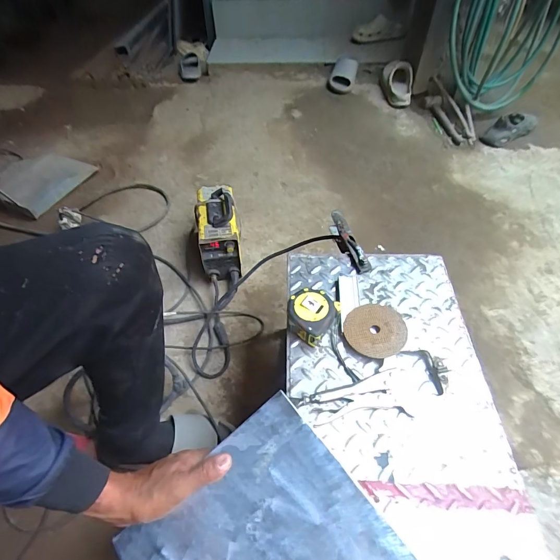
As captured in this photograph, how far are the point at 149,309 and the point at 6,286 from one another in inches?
5.87

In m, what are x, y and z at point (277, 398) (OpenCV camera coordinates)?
(-0.004, 0.152, 0.444)

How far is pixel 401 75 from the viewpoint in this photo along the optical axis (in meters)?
1.666

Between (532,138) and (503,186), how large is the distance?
1.317ft

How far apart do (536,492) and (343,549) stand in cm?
57.3

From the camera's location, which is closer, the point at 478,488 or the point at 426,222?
the point at 478,488

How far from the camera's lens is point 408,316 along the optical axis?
23.20 inches

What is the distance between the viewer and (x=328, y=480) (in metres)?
0.395

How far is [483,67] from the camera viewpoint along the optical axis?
1559 mm

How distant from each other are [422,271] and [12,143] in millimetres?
1647

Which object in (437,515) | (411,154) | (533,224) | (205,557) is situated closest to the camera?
(205,557)

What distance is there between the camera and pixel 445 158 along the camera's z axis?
1393 mm

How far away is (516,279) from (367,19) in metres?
1.638

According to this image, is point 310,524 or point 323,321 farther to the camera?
point 323,321

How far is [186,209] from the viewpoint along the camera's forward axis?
45.18 inches

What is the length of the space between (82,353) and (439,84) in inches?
71.75

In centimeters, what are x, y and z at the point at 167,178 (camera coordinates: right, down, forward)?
(-40.6, -36.7, 124.9)

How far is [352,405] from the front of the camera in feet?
1.620

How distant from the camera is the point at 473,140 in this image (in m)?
1.495

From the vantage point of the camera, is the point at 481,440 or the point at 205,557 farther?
the point at 481,440

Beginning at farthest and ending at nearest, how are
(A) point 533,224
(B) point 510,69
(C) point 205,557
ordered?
(B) point 510,69, (A) point 533,224, (C) point 205,557

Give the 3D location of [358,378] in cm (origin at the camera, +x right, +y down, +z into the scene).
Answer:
(11.9, 14.8, 52.0)

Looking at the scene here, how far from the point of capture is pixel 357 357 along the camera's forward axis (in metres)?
0.545
